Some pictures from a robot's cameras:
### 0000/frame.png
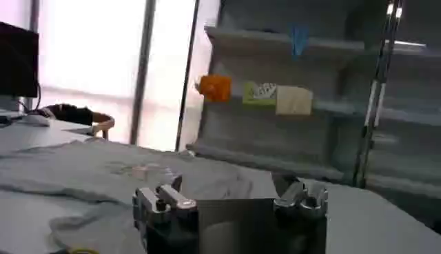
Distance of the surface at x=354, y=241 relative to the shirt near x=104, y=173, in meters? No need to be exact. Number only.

0.5

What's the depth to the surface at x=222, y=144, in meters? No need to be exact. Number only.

1.5

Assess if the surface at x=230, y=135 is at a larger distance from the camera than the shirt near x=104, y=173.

Yes

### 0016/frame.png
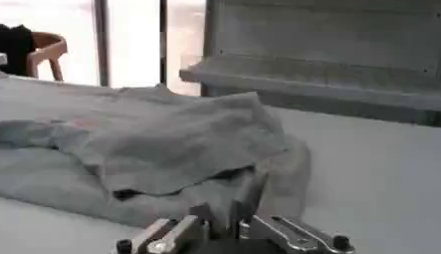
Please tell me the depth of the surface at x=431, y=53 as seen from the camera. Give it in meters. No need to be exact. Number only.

1.3

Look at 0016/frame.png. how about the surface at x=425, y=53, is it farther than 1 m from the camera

Yes

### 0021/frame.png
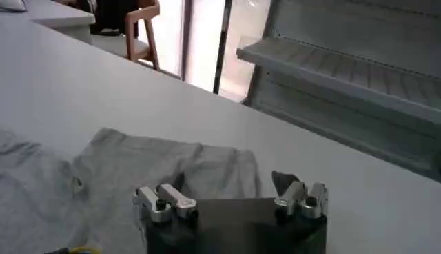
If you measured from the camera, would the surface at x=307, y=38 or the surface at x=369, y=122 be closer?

surface at x=307, y=38

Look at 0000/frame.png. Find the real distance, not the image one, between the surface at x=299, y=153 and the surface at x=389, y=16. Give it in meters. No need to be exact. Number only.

0.9

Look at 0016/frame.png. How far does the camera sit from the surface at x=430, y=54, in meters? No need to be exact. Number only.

1.3

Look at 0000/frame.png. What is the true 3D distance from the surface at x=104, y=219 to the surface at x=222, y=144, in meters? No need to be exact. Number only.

1.2

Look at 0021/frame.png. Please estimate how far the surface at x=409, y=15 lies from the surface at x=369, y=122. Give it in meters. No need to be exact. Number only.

0.4

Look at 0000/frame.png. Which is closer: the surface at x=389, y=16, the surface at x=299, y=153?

surface at x=389, y=16

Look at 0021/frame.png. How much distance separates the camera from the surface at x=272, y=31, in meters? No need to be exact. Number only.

0.9

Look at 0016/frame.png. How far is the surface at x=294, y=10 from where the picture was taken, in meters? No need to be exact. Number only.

1.3

